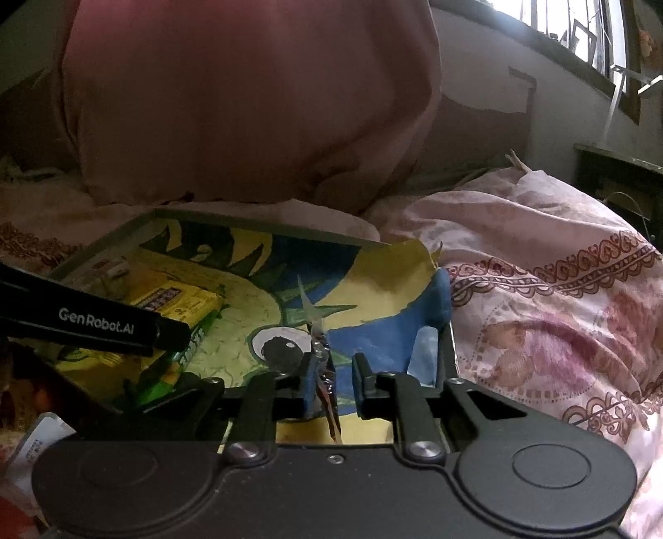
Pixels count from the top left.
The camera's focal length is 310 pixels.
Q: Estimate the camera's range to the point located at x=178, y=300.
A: Estimated at 199 mm.
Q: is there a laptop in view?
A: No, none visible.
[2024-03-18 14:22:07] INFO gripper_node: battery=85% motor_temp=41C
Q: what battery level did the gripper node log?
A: The gripper node logged a battery level of 85%.
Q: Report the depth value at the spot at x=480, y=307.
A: Depth: 253 mm.
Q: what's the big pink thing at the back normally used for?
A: It looks like a pillow or cushion, normally used for resting your head or leaning on.
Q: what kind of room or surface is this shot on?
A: It looks like a bed with pink patterned bedding, in a room with a barred window.
